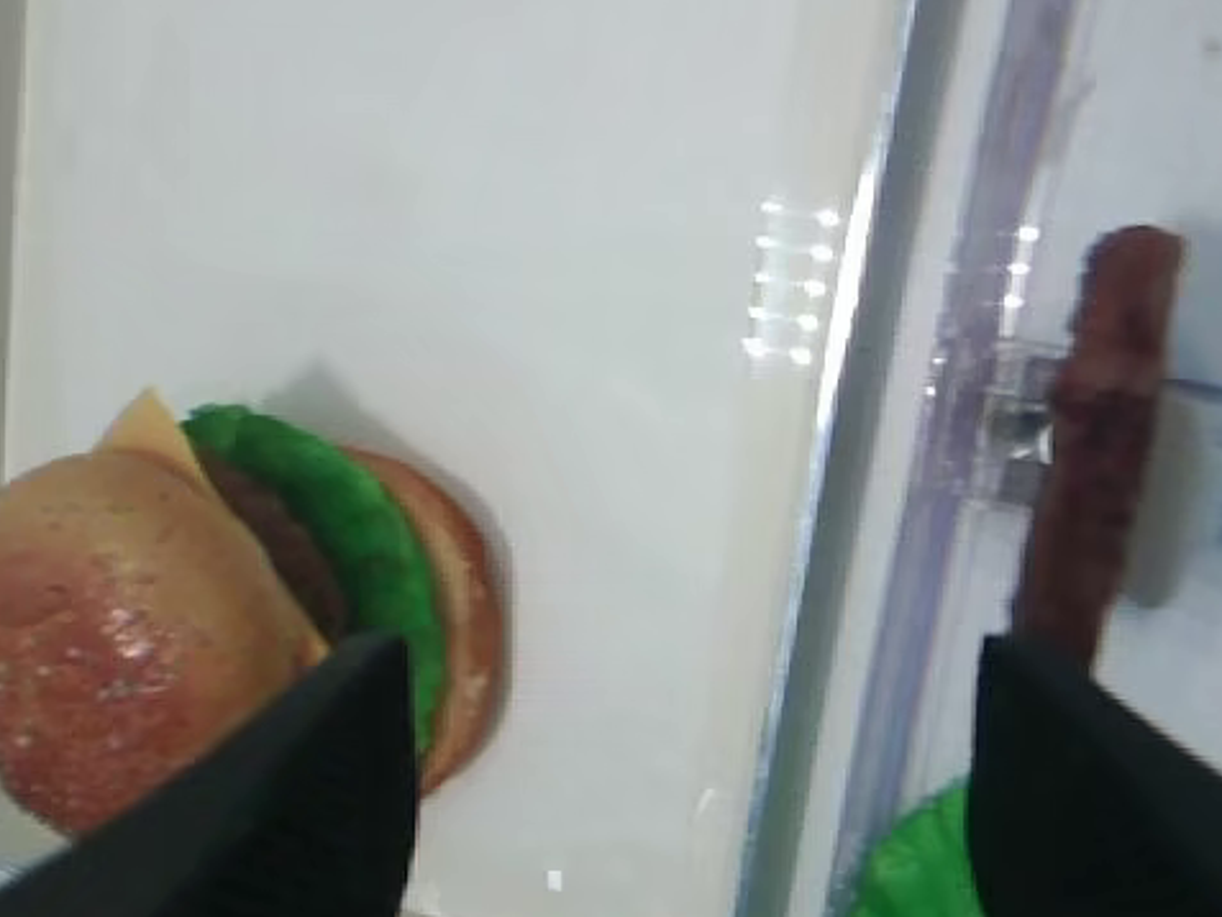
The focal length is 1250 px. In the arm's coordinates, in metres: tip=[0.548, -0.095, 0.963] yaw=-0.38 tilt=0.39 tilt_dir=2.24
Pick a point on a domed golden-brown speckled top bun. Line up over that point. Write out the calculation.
Domed golden-brown speckled top bun: pixel (126, 623)
Spot straight below the gripper: (943, 437)
Gap right in the picture ~ -0.157 m
Gap up in the picture ~ -0.037 m
Picture right, in the arm's axes = (cos(yaw), sin(yaw)) = (cos(-0.38), sin(-0.38)) = (0.929, -0.371)
Picture up, in the arm's axes = (-sin(yaw), cos(yaw)) = (0.371, 0.929)
Move = gap right * picture right + gap up * picture up = -0.157 * (0.929, -0.371) + (-0.037) * (0.371, 0.929) = (-0.160, 0.024) m
New position = tip + move = (0.548, -0.095) + (-0.160, 0.024) = (0.388, -0.071) m
Length of the move = sqrt((-0.160)**2 + 0.024**2) = 0.162 m
Lined up already (within 0.02 m)? 0.162 >= 0.02, so no
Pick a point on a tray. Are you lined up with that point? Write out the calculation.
Tray: pixel (495, 193)
Spot straight below the gripper: (943, 437)
Gap right in the picture ~ -0.113 m
Gap up in the picture ~ 0.054 m
Picture right, in the arm's axes = (cos(yaw), sin(yaw)) = (cos(-0.38), sin(-0.38)) = (0.929, -0.371)
Picture up, in the arm's axes = (-sin(yaw), cos(yaw)) = (0.371, 0.929)
Move = gap right * picture right + gap up * picture up = -0.113 * (0.929, -0.371) + 0.054 * (0.371, 0.929) = (-0.085, 0.092) m
New position = tip + move = (0.548, -0.095) + (-0.085, 0.092) = (0.463, -0.003) m
Length of the move = sqrt((-0.085)**2 + 0.092**2) = 0.125 m
Lined up (within 0.02 m)? 0.125 >= 0.02, so no
